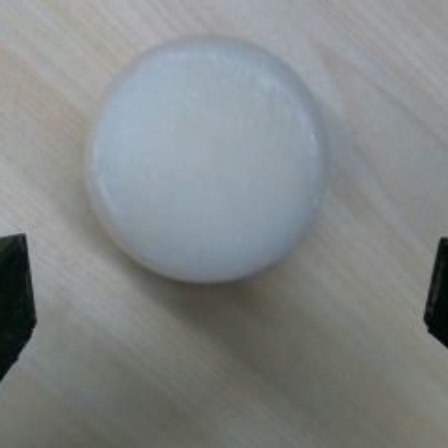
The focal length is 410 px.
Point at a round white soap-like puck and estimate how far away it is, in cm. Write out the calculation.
Pixel: (206, 157)
Edge pixels: (205, 36), (205, 282)
Apparent span = 282 - 36 = 246 px
Actual span ≈ 6.8 cm
Distance = focal length * actual span / apparent span = 410 * 6.8 / 246 = 11.3 cm
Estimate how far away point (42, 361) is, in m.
0.144
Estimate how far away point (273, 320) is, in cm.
14.4
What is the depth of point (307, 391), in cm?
14.7
